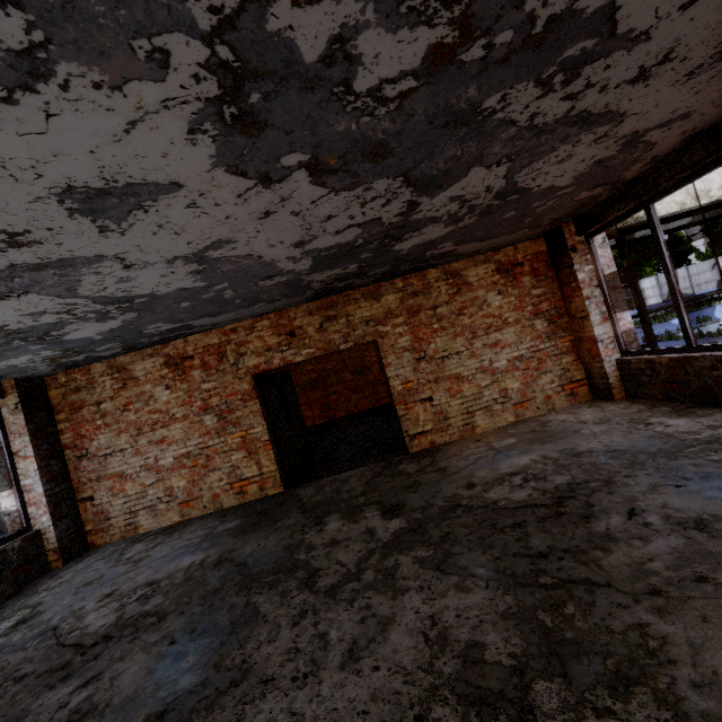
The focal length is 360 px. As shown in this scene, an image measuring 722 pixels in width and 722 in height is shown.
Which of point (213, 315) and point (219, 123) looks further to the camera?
point (213, 315)

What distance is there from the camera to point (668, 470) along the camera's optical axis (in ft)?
11.3

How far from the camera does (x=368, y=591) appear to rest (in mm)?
2916

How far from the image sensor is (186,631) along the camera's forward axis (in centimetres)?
309

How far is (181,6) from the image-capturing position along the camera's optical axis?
4.34ft

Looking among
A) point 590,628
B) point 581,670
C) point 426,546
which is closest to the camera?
point 581,670

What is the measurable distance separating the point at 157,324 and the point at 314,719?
498 centimetres

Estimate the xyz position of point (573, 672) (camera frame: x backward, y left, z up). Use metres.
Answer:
(-1.79, -1.06, -1.55)

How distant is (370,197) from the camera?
326 centimetres

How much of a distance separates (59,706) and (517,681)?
3200mm

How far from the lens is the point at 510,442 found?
562 centimetres

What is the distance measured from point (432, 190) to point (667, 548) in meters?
3.38

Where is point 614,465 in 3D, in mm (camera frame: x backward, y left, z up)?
(-3873, -2717, -1120)

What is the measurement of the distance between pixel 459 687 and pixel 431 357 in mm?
5240

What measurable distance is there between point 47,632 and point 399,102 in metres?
5.86

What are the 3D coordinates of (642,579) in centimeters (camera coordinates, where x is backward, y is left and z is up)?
(-225, -175, -136)

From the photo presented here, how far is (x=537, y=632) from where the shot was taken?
6.84 ft

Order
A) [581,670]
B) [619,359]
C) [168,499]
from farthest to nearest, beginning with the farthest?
1. [168,499]
2. [619,359]
3. [581,670]

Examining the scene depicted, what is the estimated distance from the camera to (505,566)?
2.73 metres

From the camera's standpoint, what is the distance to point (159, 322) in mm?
5215

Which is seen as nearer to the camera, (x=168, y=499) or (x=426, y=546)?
(x=426, y=546)

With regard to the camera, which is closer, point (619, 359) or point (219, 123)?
point (219, 123)

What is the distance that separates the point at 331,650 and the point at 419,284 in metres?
5.67
